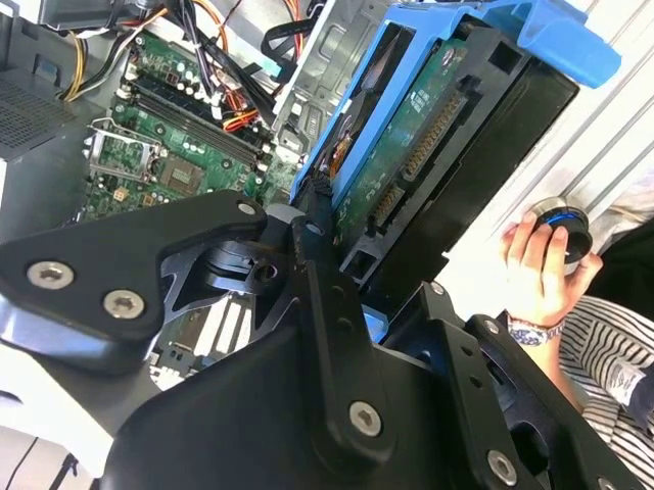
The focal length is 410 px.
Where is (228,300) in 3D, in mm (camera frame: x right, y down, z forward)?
(-126, 75, 528)

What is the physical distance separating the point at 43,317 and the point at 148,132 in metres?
0.411

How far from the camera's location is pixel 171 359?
0.419m

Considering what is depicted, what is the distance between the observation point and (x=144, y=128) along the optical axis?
419 mm

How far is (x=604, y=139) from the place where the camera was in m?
0.432

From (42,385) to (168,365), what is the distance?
0.385 m

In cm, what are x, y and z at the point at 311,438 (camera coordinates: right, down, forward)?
(-0.2, 3.0, 6.3)

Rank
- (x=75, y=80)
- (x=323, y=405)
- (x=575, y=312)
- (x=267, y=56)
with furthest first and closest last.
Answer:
(x=575, y=312) > (x=75, y=80) > (x=267, y=56) > (x=323, y=405)

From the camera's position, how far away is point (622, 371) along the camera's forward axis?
62.1 cm

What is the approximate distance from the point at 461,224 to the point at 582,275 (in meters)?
0.436

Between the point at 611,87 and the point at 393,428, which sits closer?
the point at 393,428

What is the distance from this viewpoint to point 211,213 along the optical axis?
99 millimetres

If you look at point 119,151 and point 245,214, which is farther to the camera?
point 119,151

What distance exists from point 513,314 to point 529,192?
0.161 meters

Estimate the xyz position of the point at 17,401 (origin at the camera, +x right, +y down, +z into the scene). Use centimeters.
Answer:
(-5.1, 2.6, 6.6)

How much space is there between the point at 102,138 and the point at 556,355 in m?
0.605

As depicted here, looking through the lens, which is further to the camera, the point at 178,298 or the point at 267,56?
the point at 267,56

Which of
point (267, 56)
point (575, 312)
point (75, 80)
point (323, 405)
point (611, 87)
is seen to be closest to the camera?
point (323, 405)

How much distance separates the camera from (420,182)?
115mm

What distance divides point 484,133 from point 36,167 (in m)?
0.371

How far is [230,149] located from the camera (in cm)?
42.3

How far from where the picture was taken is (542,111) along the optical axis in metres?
0.099

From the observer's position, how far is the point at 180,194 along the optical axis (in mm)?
459
